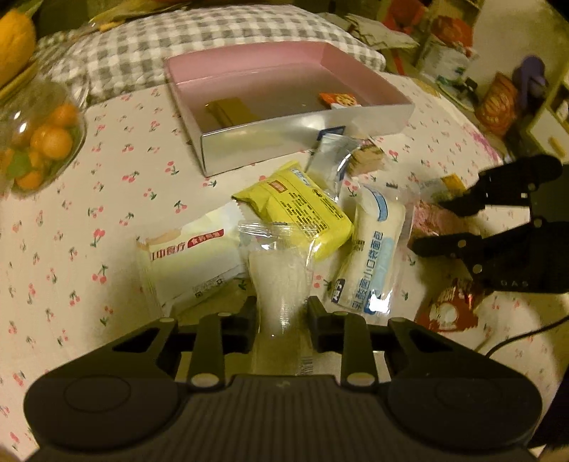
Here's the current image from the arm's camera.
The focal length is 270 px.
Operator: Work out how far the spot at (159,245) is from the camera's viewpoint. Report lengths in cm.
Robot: About 16.2 cm.
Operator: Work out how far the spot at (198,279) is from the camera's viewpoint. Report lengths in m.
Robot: Somewhere near 0.158 m.
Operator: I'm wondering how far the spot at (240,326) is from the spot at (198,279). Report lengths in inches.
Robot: I get 2.7 in.
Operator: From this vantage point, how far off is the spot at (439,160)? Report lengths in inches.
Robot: The camera is 10.9 in from the spot at (439,160).
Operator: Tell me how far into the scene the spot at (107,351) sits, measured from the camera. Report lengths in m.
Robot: Roughly 0.062 m from the viewpoint.
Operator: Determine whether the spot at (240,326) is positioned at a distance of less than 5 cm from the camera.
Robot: no
